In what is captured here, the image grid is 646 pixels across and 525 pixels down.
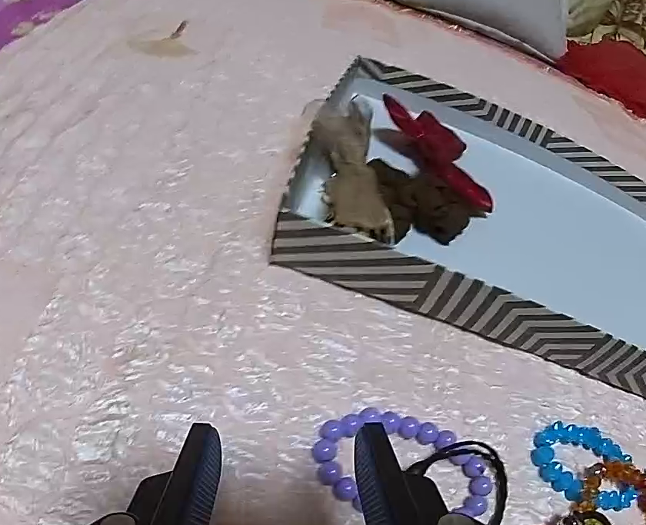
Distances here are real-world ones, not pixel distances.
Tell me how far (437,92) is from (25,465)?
0.39 metres

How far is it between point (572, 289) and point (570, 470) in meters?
0.13

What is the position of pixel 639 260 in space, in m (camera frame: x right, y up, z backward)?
(0.271, 0.009, -0.340)

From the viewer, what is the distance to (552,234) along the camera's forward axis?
32.5cm

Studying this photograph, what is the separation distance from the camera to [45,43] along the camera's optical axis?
37.5 cm

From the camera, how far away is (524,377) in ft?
0.76

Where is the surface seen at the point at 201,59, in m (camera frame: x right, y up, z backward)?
(-0.107, 0.189, -0.396)

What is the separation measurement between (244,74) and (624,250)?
358 millimetres

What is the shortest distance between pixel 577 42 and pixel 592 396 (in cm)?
97.2

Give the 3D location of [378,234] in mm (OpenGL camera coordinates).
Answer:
(27, 14, -230)

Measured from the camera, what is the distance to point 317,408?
19.4 centimetres

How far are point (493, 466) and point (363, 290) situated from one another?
0.354 feet

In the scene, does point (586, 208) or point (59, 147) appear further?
point (586, 208)

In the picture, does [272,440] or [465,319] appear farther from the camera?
[465,319]

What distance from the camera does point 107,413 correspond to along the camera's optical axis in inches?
6.66

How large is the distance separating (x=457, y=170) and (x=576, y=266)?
113 millimetres

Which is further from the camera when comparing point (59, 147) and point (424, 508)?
point (59, 147)

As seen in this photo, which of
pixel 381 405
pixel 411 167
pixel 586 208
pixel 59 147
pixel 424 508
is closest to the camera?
pixel 424 508

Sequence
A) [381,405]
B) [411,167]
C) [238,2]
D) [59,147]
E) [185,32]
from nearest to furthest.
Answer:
1. [381,405]
2. [59,147]
3. [411,167]
4. [185,32]
5. [238,2]

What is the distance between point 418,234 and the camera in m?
0.28

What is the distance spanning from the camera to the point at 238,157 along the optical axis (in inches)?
11.80

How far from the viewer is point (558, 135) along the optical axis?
0.37 meters

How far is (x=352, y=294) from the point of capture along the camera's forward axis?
0.793 feet
